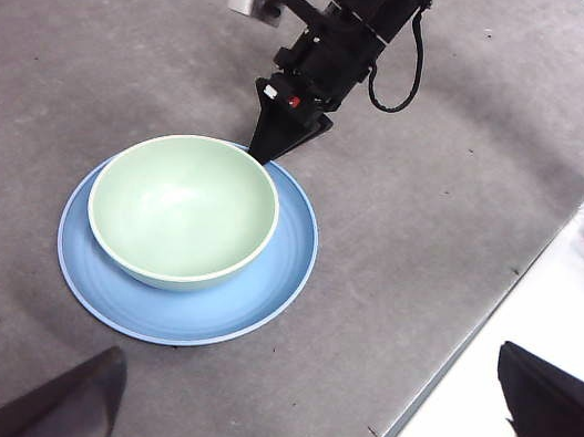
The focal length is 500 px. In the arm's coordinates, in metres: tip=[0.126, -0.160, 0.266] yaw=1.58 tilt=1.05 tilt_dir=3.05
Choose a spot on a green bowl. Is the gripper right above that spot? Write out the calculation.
Green bowl: at (182, 209)
Going straight down, the gripper lands: below the picture
Offset right in the picture ≈ -0.081 m
Offset up in the picture ≈ 0.247 m
Picture right, in the arm's axes = (cos(yaw), sin(yaw)) = (cos(1.58), sin(1.58)) = (-0.009, 1.000)
Picture up, in the arm's axes = (-sin(yaw), cos(yaw)) = (-1.000, -0.009)
Move = offset right * picture right + offset up * picture up = -0.081 * (-0.009, 1.000) + 0.247 * (-1.000, -0.009) = (-0.246, -0.083) m
Target = tip + move = (0.126, -0.160) + (-0.246, -0.083) = (-0.120, -0.243) m
Distance to move = sqrt((-0.246)^2 + (-0.083)^2) = 0.260 m
Lined up (within 0.02 m)? 0.260 >= 0.02, so no
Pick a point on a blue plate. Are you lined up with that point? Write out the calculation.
Blue plate: at (290, 243)
Going straight down, the gripper lands: below the picture
Offset right in the picture ≈ 0.017 m
Offset up in the picture ≈ 0.218 m
Picture right, in the arm's axes = (cos(yaw), sin(yaw)) = (cos(1.58), sin(1.58)) = (-0.009, 1.000)
Picture up, in the arm's axes = (-sin(yaw), cos(yaw)) = (-1.000, -0.009)
Move = offset right * picture right + offset up * picture up = 0.017 * (-0.009, 1.000) + 0.218 * (-1.000, -0.009) = (-0.218, 0.015) m
Target = tip + move = (0.126, -0.160) + (-0.218, 0.015) = (-0.092, -0.145) m
Distance to move = sqrt((-0.218)^2 + 0.015^2) = 0.219 m
Lined up (within 0.02 m)? 0.219 >= 0.02, so no
